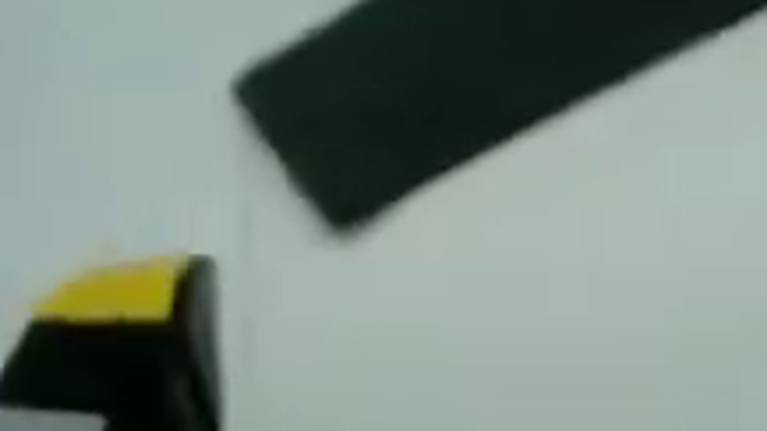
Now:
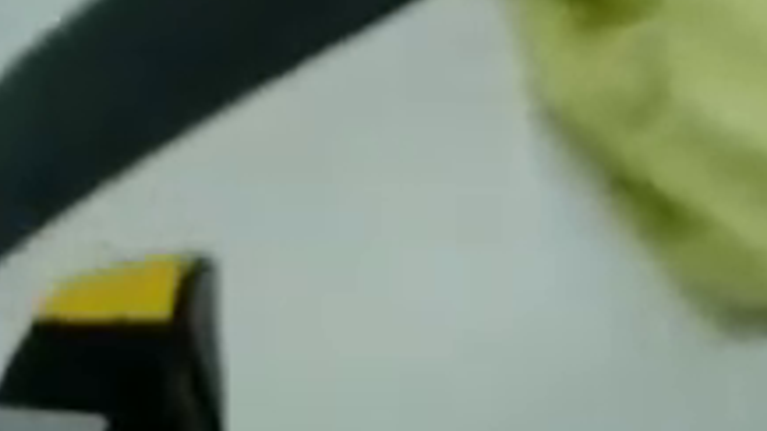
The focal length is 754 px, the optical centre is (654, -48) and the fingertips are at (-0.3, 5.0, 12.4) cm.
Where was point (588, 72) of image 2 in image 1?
out of view
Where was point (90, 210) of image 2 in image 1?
[527, 146]
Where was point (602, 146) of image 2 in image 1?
out of view
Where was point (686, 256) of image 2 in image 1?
out of view
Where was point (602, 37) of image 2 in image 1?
out of view
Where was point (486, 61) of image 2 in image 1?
out of view
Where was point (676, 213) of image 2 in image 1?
out of view
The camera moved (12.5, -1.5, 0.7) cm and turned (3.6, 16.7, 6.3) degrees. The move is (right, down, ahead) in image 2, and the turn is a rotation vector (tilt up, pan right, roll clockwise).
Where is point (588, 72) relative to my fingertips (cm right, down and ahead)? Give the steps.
Match in image 1: out of view, so can't triangulate
Estimated depth: about 29.6 cm
Right of the camera = (x - centre x) * depth / focal length = (588 - 654) * 29.6 / 754 = -2.6 cm
Down from the camera = (y - centre y) * depth / focal length = (72 - (-48)) * 29.6 / 754 = 4.7 cm
From the fingertips = (right, down, depth) - fingertips = (-2.6, 4.7, 29.6) - (-0.3, 5.0, 12.4) = (-2.3, -0.3, 17.2) cm
Is that point where the fingertips would close? no
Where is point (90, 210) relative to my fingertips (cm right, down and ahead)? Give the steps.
Match in image 1: (527, 146)
Lens distortion: too large to triangulate
Estimated depth: about 22.8 cm
Right of the camera: about -22.9 cm
Down from the camera: about 10.5 cm
From the fingertips = (right, down, depth) - fingertips = (-22.9, 10.5, 22.8) - (-0.3, 5.0, 12.4) = (-22.6, 5.5, 10.4) cm
Is that point where the fingertips would close? no
